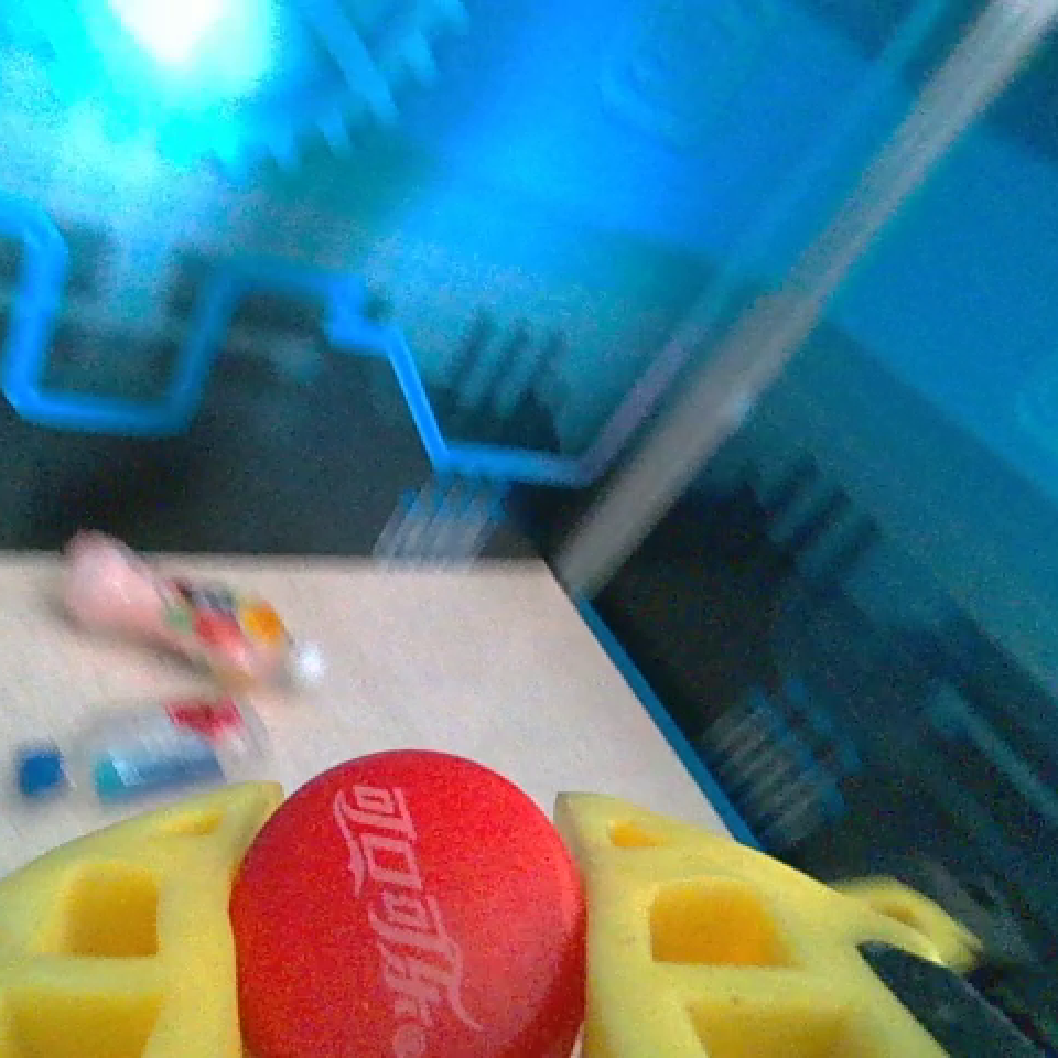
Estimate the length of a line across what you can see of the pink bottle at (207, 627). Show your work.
True span ≈ 20.9 cm
Edges: (67, 569), (318, 673)
Span in pixels = √((318 - 67)² + (673 - 569)²) = 272 px
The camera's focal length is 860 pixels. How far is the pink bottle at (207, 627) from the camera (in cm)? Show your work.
Depth = focal length × true span / span in pixels = 860 × 20.9 / 272 = 66.1 cm
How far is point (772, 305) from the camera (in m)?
0.85
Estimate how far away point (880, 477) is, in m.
0.78
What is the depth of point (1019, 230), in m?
0.70
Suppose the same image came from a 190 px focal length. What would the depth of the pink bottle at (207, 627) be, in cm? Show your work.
Depth = focal length × true span / span in pixels = 190 × 20.9 / 272 = 14.6 cm
